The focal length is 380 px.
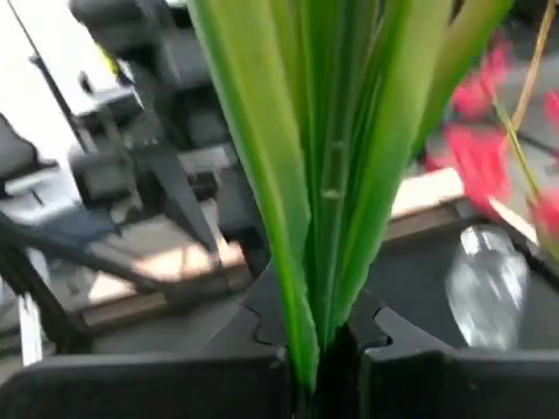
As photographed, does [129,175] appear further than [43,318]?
No

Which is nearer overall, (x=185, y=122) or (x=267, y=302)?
(x=267, y=302)

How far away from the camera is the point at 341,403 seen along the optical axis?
0.07 metres

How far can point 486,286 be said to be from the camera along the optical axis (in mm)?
386

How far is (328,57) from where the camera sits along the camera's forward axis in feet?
0.21

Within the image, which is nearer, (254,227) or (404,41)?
(404,41)

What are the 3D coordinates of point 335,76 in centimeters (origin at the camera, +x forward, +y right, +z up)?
(6.4, 0.9, 2.2)

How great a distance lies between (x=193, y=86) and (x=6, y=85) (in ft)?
11.32

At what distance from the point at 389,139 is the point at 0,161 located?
146.72 inches

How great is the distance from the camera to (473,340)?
0.43 metres

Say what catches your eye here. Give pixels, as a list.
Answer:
- leafy green stem (315, 342)

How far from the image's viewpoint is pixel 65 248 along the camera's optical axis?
0.58m

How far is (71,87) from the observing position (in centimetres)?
301.8

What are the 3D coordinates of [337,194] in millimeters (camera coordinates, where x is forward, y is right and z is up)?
(70, 11, 3)

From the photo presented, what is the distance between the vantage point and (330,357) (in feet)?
0.25

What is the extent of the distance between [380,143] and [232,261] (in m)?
0.65

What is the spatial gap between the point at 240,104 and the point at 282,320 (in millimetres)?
38

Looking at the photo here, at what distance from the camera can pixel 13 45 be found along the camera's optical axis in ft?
9.19
